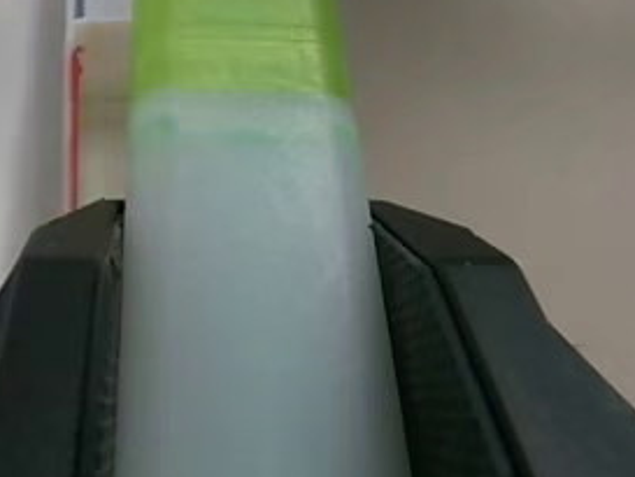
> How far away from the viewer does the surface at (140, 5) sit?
The z-distance from the camera to the surface at (140, 5) is 4.2 in.
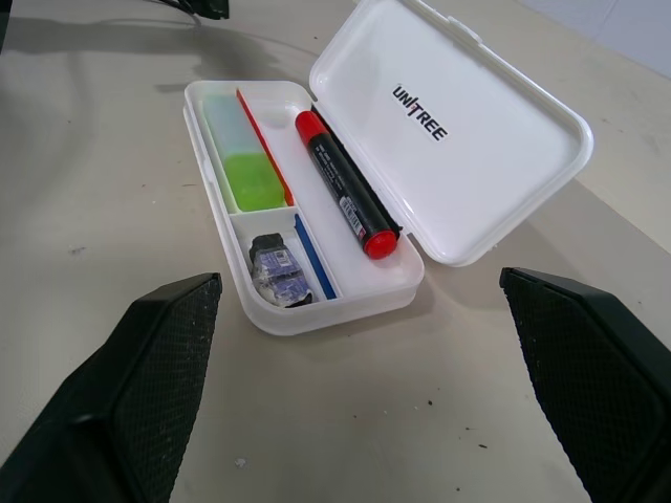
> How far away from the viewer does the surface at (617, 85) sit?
The z-distance from the camera to the surface at (617, 85) is 20.1 in.
